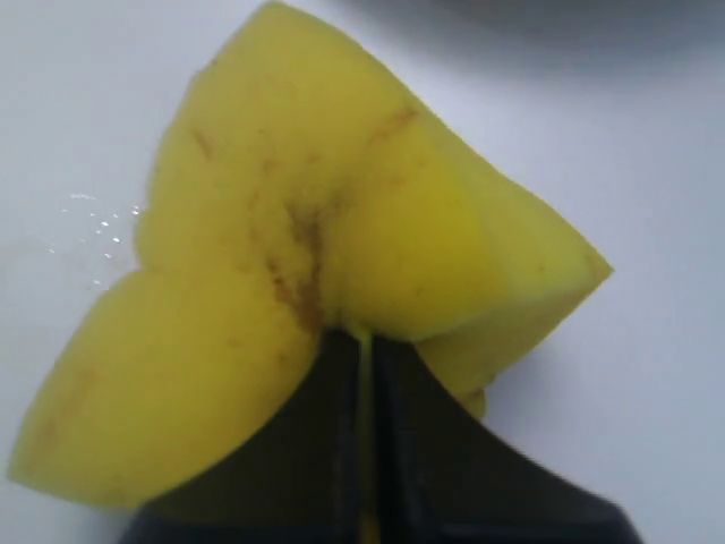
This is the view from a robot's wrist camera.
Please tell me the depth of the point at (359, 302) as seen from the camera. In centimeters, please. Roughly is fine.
12 cm
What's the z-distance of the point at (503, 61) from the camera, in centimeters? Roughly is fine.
19 cm
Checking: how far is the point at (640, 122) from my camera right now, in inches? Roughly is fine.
7 in
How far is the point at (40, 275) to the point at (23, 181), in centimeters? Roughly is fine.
3 cm
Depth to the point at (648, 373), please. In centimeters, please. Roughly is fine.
17 cm
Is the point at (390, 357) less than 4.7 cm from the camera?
no
